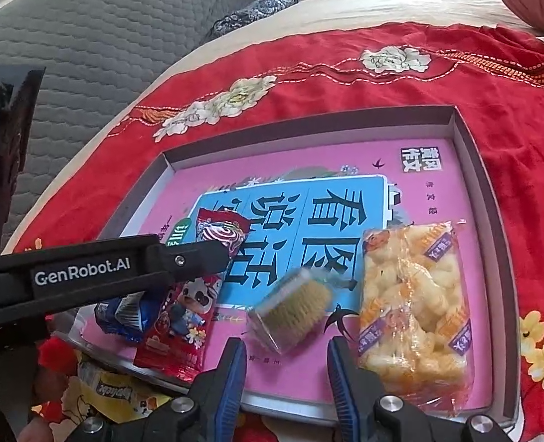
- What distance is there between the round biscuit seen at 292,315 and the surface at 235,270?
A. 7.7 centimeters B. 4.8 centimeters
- A
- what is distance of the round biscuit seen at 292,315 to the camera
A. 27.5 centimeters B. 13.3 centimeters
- B
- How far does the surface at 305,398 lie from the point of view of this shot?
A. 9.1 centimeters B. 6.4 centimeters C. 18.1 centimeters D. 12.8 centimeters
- D
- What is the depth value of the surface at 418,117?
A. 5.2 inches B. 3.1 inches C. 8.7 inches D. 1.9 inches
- C
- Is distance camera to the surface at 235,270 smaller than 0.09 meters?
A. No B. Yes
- A
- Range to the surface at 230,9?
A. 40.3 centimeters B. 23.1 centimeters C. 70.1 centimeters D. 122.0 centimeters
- D
